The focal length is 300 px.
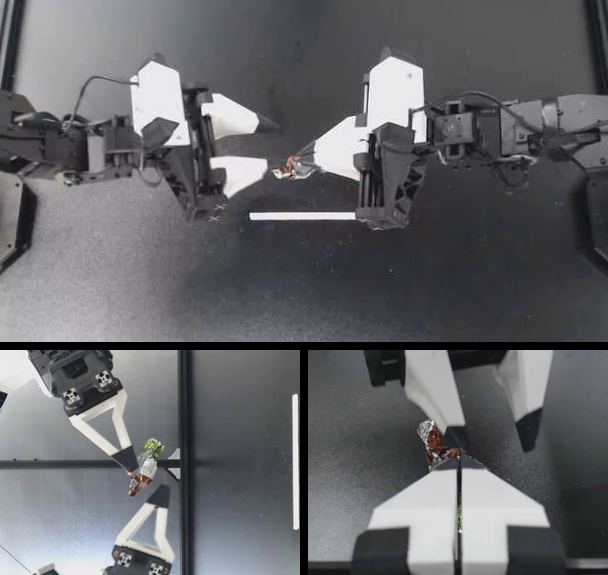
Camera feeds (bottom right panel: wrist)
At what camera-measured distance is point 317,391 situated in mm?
426

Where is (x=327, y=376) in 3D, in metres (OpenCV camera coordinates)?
(-0.190, -0.133, 0.439)

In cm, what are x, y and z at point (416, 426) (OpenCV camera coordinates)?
(-5.1, -5.2, 38.3)

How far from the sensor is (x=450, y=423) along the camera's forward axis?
14.3 cm

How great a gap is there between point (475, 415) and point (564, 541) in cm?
18.4

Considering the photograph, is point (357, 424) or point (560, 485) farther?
point (357, 424)

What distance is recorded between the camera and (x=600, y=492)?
0.32 metres

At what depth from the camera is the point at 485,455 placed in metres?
0.35

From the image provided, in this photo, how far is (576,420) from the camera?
37.1 centimetres

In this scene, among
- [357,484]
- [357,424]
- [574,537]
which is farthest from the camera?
[357,424]

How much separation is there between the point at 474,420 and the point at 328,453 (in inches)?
7.42

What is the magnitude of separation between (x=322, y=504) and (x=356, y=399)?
154 mm

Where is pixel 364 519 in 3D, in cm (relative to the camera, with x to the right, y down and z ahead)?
(-10.1, 5.8, 32.9)

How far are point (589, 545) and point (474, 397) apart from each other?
0.23m

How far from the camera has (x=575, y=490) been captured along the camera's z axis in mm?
327

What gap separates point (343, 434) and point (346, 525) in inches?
4.88

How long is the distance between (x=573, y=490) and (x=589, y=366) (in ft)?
0.65

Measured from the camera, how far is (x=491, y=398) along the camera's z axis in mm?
397

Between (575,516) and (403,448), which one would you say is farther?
(403,448)

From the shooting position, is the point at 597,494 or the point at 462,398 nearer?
the point at 597,494

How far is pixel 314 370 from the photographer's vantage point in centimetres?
44.8

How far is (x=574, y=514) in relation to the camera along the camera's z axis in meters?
0.31

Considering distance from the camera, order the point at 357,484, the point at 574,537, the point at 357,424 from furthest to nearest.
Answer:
1. the point at 357,424
2. the point at 357,484
3. the point at 574,537
